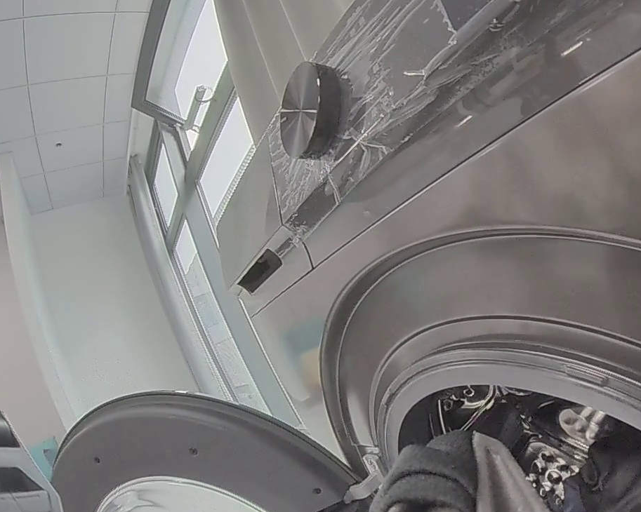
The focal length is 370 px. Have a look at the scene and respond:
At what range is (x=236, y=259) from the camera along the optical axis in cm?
41.5

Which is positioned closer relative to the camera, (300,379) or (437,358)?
(437,358)

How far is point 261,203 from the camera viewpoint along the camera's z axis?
1.092 feet

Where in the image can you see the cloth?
(423,463)

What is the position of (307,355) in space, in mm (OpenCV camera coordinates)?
(-15, 97, 365)

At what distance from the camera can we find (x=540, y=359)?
0.153 m

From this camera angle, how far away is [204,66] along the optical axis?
220.6cm

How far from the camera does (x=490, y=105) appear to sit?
132 mm

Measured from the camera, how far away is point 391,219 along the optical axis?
0.202m

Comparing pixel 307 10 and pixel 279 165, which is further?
pixel 307 10

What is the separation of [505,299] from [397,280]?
2.91 inches

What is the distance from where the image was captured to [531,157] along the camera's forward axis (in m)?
0.124

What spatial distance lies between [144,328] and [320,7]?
3176mm

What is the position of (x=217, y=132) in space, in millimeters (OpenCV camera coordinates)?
(-666, -748, 2301)

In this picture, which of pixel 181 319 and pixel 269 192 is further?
pixel 181 319

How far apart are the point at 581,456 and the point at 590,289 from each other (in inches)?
19.97

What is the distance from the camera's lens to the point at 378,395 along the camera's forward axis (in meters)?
0.296

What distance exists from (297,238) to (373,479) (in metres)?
0.259
